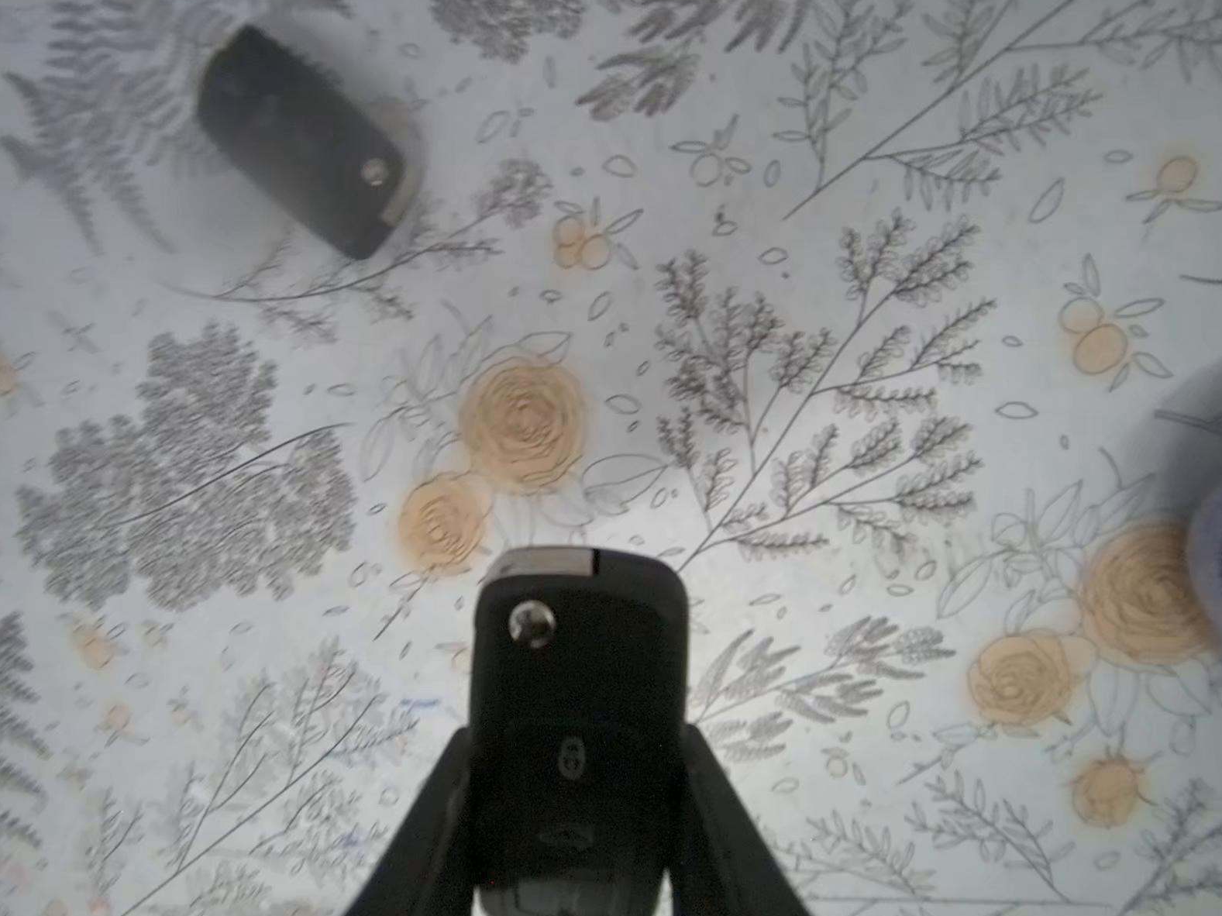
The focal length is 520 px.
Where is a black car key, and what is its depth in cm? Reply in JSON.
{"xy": [279, 118], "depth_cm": 14.2}
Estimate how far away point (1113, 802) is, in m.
0.150
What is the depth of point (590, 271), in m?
0.153
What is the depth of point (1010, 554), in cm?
14.7
